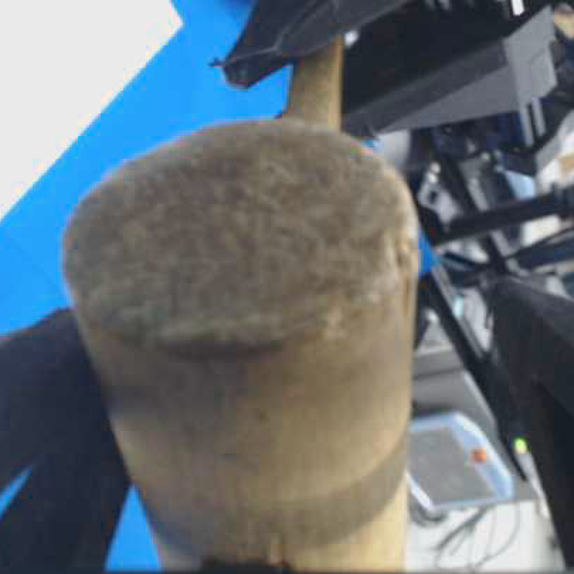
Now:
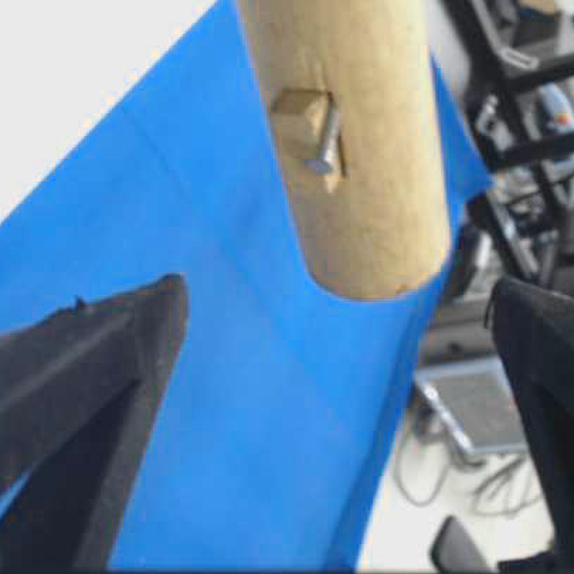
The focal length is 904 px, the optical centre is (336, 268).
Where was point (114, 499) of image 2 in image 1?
on the gripper
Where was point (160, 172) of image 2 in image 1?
[51, 300]
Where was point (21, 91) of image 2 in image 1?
out of view
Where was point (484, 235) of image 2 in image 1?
[431, 313]
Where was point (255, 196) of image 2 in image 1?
hidden
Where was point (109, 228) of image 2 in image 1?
out of view
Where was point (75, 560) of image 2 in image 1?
on the gripper
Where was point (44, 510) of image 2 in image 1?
on the gripper
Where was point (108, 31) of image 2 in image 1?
out of view
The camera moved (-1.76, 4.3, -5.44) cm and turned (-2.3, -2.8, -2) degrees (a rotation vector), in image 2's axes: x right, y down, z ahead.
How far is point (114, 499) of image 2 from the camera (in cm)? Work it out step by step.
Same point in image 1: it moves with the camera, so can't triangulate
Depth ≈ 13.4 cm
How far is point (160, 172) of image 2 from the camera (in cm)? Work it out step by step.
Same point in image 1: (51, 300)
Lens distortion: small
Without the rotation = (51, 300) rotated by (2.3, 2.8, 2) degrees = (99, 254)
Disparity in y = 254 − 172 = 82 px
Pixels from centre = 254 − 268 = -14 px
Depth = (focal length × move down − pixels from centre × move ahead) ÷ disparity = (904 × 4.3 − (-14) × (-5.44)) ÷ 82 = (3887.2 − 76.16) ÷ 82 = 3811.04 ÷ 82 = 46.5 cm
